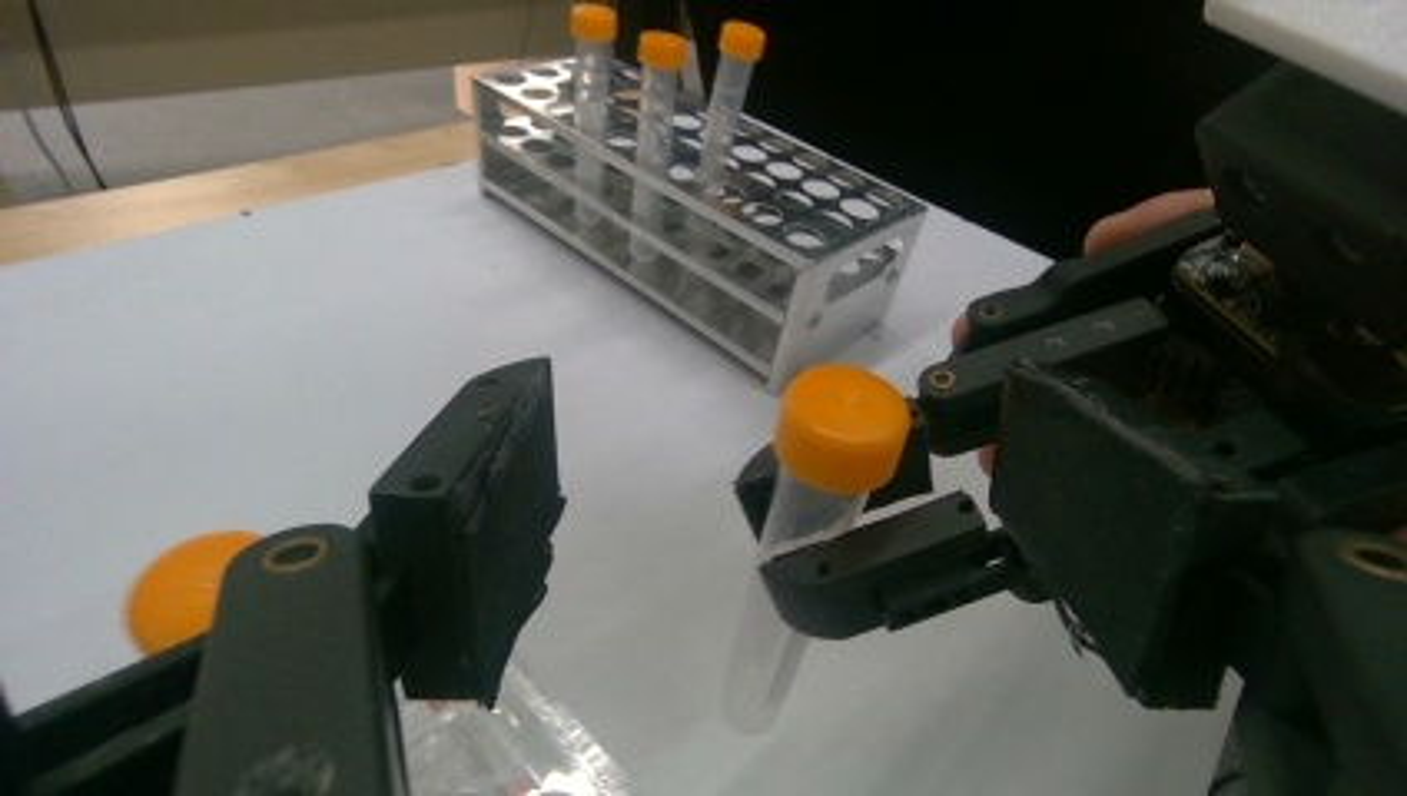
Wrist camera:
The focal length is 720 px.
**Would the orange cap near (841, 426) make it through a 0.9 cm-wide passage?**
No.

